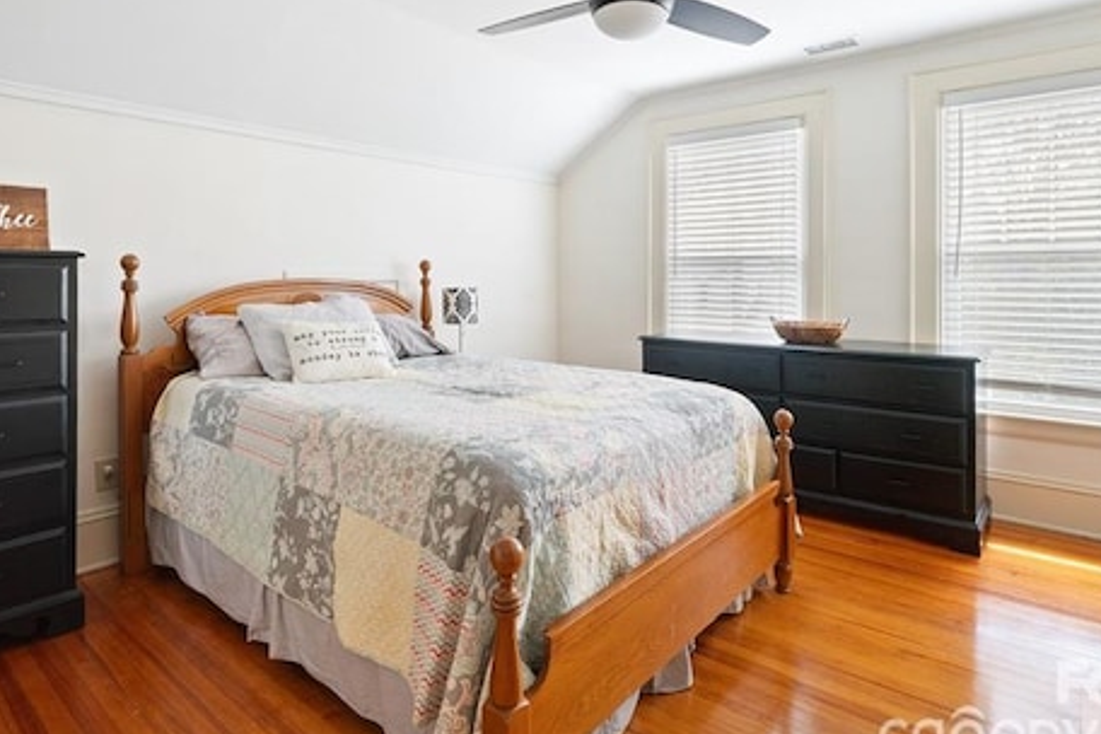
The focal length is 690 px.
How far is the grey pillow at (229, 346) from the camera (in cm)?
287.5
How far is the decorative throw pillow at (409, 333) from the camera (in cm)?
352.5
